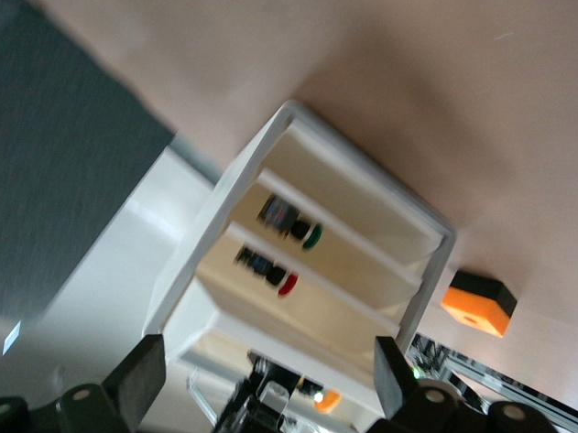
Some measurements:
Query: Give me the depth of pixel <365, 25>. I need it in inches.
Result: 10.1
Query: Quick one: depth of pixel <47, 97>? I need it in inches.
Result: 87.7
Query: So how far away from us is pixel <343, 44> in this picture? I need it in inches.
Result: 11.3
